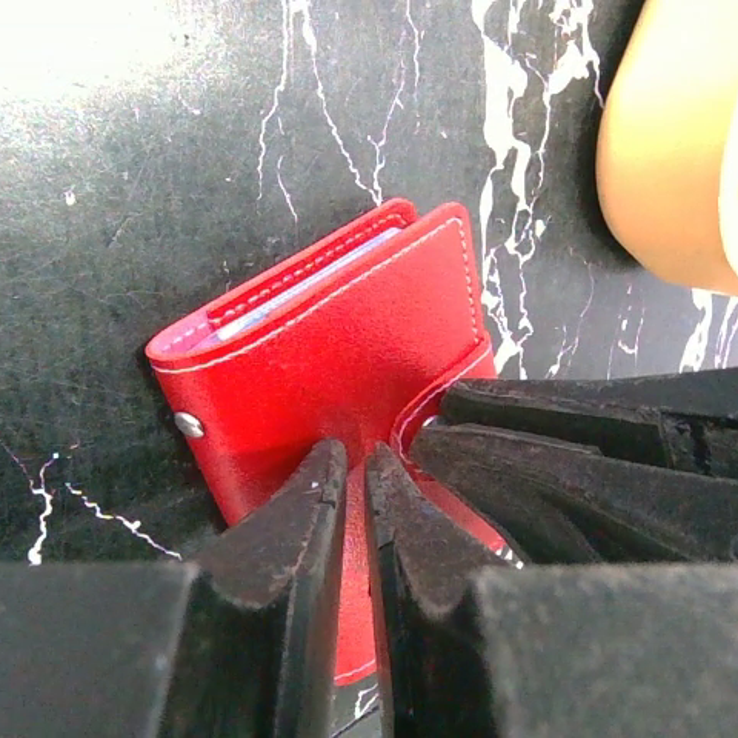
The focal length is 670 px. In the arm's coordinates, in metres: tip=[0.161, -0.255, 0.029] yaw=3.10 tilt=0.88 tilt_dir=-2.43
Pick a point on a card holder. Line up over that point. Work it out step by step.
Card holder: at (326, 352)
Spot straight below the gripper: (307, 432)
Error right in the picture: about -0.006 m (as if seen from straight overhead; perspective puts the point's pixel right of the landing spot)
Error up in the picture: about 0.025 m
Picture right, in the arm's axes = (cos(yaw), sin(yaw)) = (cos(3.10), sin(3.10)) = (-0.999, 0.042)
Picture up, in the arm's axes = (-sin(yaw), cos(yaw)) = (-0.042, -0.999)
Move = error right * picture right + error up * picture up = -0.006 * (-0.999, 0.042) + 0.025 * (-0.042, -0.999) = (0.005, -0.025) m
New position = tip + move = (0.161, -0.255) + (0.005, -0.025) = (0.166, -0.280) m
Distance to move = sqrt(0.005^2 + (-0.025)^2) = 0.025 m
Lined up already (within 0.02 m)? 0.025 >= 0.02, so no
